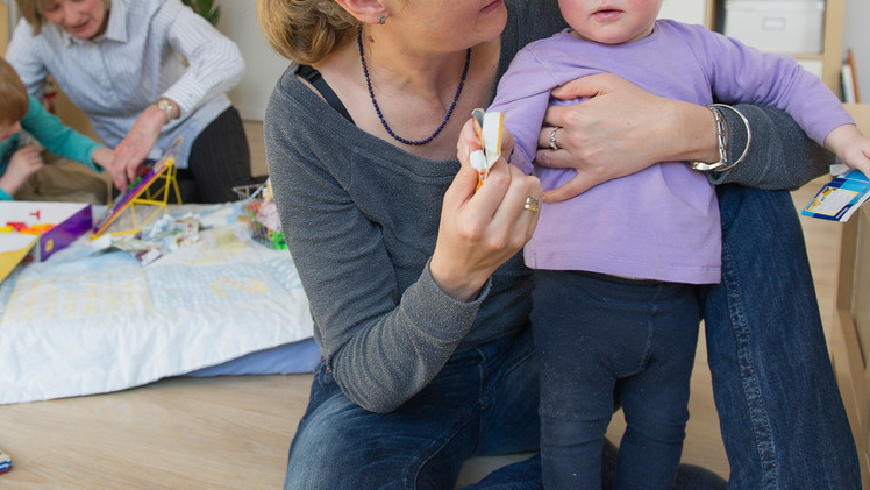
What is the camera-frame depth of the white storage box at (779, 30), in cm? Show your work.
Edges: (722, 28), (823, 28)
True span across the view ≈ 39.7 cm
Span in the image = 823 − 722 = 101 px
Focal length ≈ 930 px
Distance from the camera = focal length × true span ÷ span in the image = 930 × 39.7 ÷ 101 = 365.6 cm
